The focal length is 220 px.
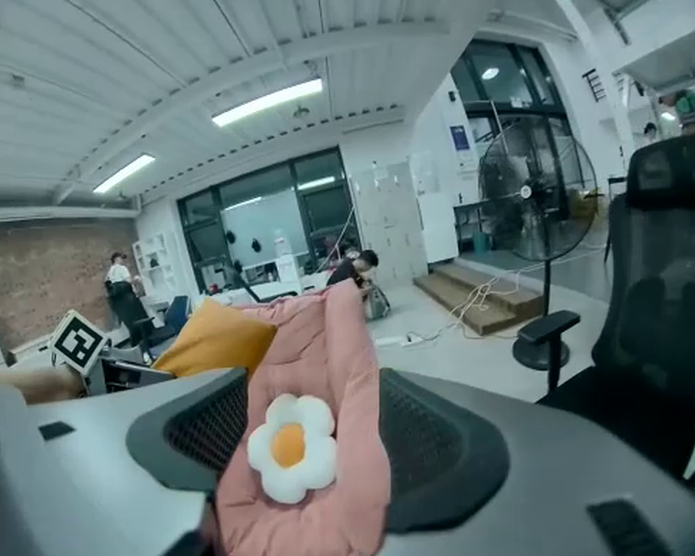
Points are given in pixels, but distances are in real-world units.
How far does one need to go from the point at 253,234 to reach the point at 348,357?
3.810 meters

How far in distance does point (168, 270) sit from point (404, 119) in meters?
5.113

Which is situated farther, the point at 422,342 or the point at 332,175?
the point at 332,175

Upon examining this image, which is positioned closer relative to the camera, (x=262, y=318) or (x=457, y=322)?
(x=262, y=318)

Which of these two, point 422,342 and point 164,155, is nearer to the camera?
point 422,342

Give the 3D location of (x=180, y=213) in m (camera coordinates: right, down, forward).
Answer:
(-3.433, -1.338, 3.582)

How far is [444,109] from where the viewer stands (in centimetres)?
314.0

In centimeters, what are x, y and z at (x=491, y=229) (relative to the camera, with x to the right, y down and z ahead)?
(250.3, -80.4, 343.7)

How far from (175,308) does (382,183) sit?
119.32 inches

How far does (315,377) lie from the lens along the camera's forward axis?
69.6 cm

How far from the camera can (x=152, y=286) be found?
132.77 inches

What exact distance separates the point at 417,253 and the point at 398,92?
2.442 m

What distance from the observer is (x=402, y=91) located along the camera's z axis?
2.592 meters

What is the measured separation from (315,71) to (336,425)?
2.958 metres

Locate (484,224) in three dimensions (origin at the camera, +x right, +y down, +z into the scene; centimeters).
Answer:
(236.5, -87.4, 343.8)

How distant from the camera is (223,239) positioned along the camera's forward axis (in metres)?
3.763

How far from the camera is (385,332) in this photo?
6.780 ft

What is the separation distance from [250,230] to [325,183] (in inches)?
65.74

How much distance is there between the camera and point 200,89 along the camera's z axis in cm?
132.4

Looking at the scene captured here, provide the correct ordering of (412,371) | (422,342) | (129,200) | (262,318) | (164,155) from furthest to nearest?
(129,200)
(164,155)
(422,342)
(412,371)
(262,318)

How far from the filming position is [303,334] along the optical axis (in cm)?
73.8

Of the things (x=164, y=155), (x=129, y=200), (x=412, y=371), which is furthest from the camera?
(x=129, y=200)

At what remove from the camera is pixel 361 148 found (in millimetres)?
3322
